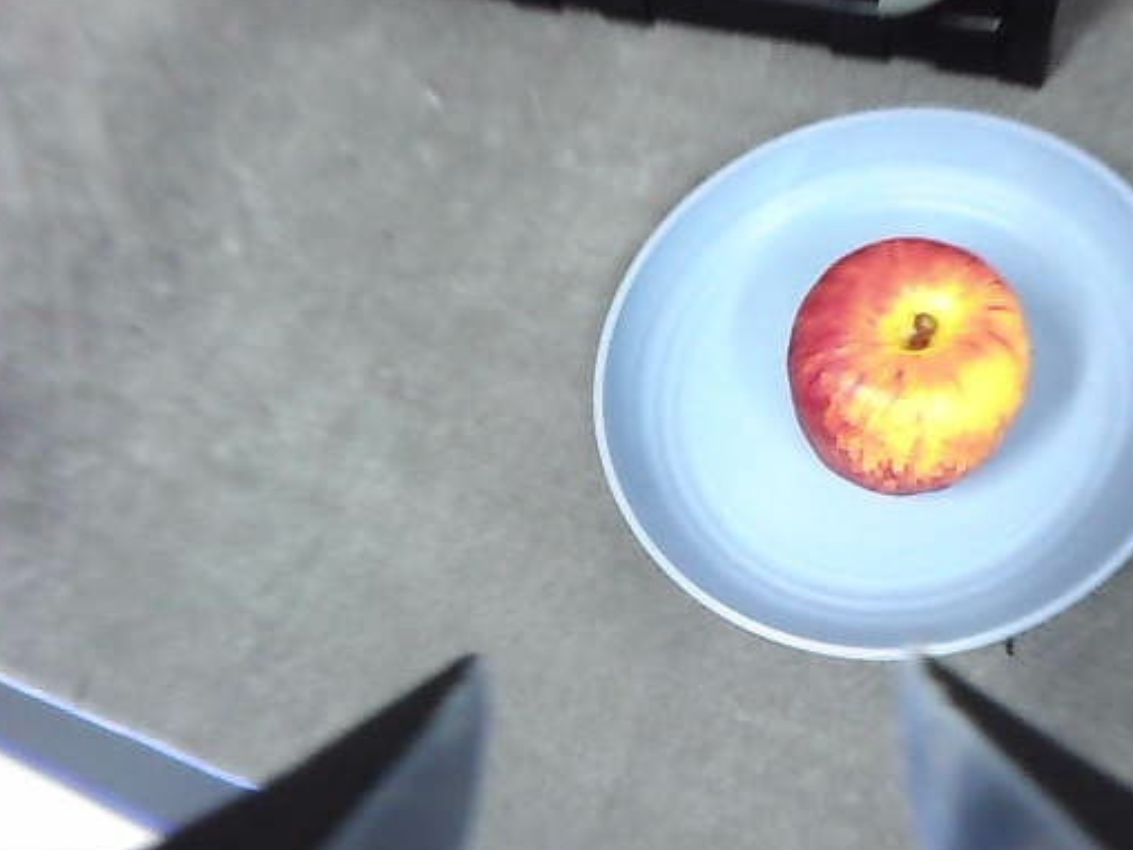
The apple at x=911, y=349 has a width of 6.9cm.
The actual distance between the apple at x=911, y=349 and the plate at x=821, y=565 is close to 8.6cm.
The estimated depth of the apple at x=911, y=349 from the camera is 29.0cm.
